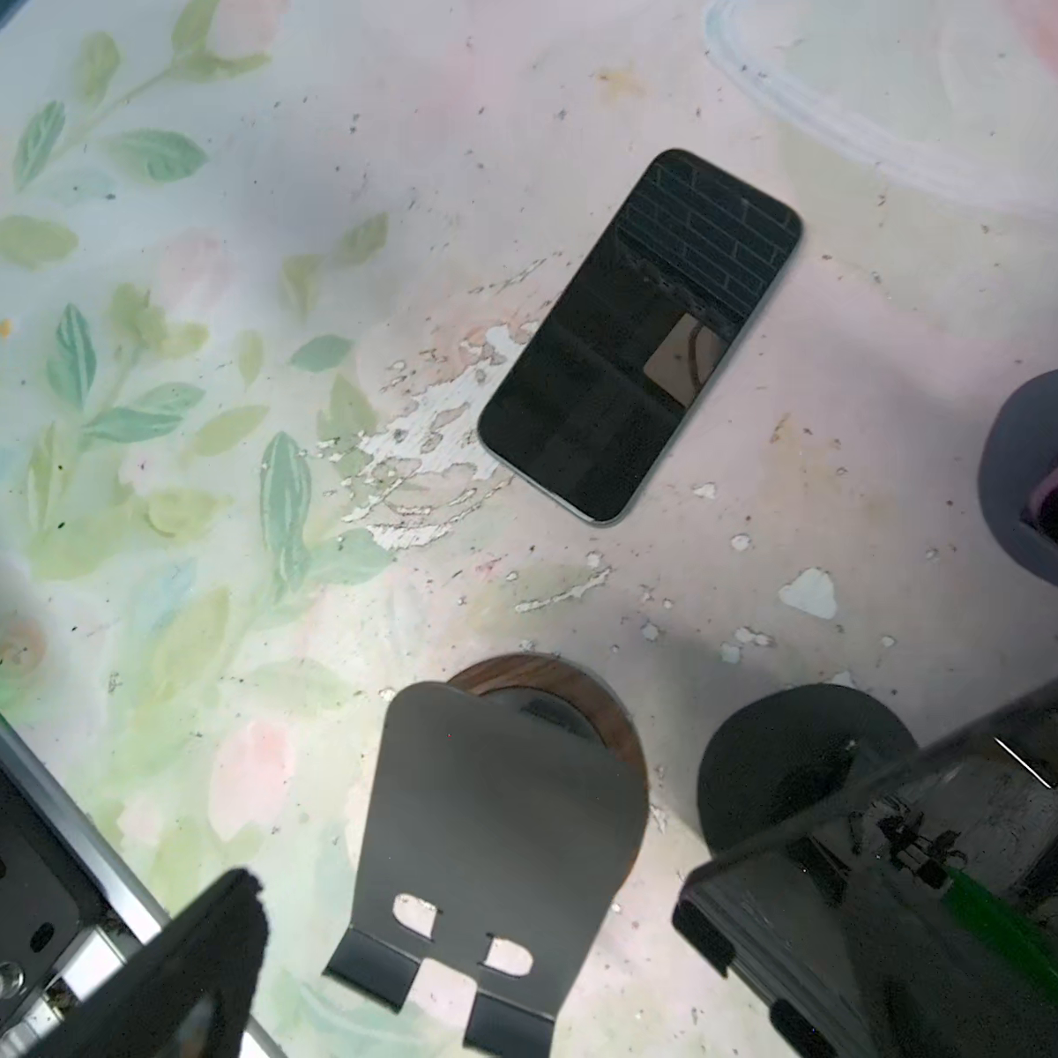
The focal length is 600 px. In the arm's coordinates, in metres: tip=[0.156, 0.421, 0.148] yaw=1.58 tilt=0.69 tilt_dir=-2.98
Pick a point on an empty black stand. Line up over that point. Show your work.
Empty black stand: pixel (502, 826)
Spot straight below the gripper: (564, 822)
Offset right in the picture ≈ -0.016 m
Offset up in the picture ≈ -0.003 m
Picture right, in the arm's axes = (cos(yaw), sin(yaw)) = (cos(1.58), sin(1.58)) = (-0.009, 1.000)
Picture up, in the arm's axes = (-sin(yaw), cos(yaw)) = (-1.000, -0.009)
Move = offset right × picture right + offset up × picture up = -0.016 × (-0.009, 1.000) + (-0.003) × (-1.000, -0.009) = (0.003, -0.016) m
New position = tip + move = (0.156, 0.421) + (0.003, -0.016) = (0.159, 0.405) m
Distance to move = √(0.003² + (-0.016)²) = 0.016 m
Lined up before moving (within 0.02 m)? 0.016 < 0.02, so yes
